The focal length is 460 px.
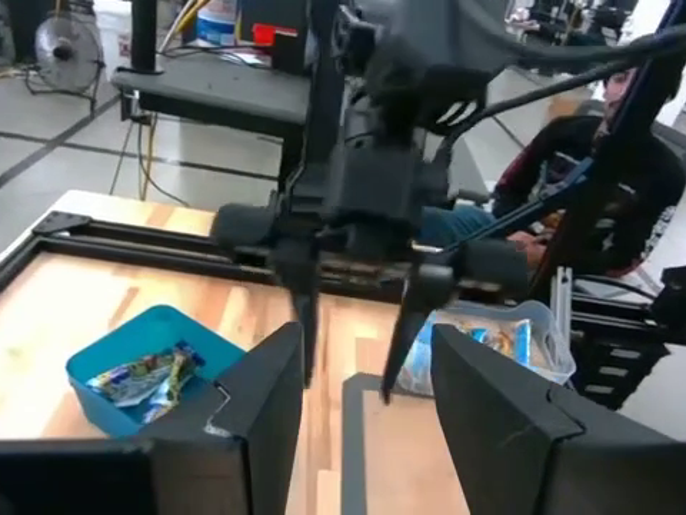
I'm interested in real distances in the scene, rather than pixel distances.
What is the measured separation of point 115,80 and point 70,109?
280.2 centimetres

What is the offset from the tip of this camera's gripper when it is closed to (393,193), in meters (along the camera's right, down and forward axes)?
(0.019, -0.052, 0.122)

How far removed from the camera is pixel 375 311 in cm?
67.5

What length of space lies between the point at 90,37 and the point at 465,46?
11.827 feet

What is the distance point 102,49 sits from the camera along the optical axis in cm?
306.8

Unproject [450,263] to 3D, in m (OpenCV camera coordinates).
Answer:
(0.063, 0.004, 0.274)

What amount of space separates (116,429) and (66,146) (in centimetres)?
285.0

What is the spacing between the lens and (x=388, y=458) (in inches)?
18.71

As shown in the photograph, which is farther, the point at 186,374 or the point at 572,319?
the point at 572,319

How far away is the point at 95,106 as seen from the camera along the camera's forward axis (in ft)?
10.803

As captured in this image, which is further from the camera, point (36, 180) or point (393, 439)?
point (36, 180)

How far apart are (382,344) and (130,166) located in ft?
8.134

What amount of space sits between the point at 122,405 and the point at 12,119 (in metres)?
3.232

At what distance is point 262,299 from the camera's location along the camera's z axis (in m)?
0.647

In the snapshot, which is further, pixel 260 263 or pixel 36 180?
pixel 36 180

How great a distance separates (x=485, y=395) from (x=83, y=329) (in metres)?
0.565

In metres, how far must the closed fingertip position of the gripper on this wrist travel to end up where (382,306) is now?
0.584

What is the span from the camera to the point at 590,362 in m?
0.741

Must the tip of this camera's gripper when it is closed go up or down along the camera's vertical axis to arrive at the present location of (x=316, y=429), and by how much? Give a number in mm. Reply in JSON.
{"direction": "down", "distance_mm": 162}

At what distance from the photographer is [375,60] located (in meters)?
0.240

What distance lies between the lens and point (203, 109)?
0.883 m

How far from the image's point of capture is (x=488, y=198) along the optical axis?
97.4 centimetres

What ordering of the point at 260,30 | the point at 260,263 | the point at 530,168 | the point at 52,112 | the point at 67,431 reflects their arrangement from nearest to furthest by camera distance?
the point at 260,263, the point at 67,431, the point at 260,30, the point at 530,168, the point at 52,112

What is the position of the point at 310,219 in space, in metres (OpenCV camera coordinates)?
(-0.020, -0.023, 0.279)

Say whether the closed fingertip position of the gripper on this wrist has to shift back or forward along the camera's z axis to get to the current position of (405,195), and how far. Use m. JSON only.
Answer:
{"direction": "forward", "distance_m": 0.122}

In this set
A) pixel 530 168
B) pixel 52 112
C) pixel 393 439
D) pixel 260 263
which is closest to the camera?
pixel 260 263

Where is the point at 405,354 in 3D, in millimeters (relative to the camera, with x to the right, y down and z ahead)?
(36, 57, 272)
